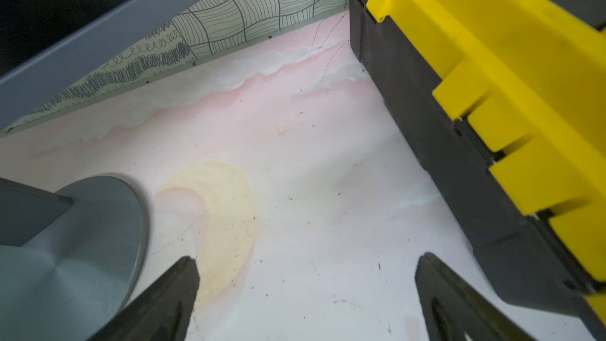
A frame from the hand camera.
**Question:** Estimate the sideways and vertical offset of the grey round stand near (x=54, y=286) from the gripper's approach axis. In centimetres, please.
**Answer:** left by 26.6; down by 15.4

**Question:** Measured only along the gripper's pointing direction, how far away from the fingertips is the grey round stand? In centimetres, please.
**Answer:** 9.0

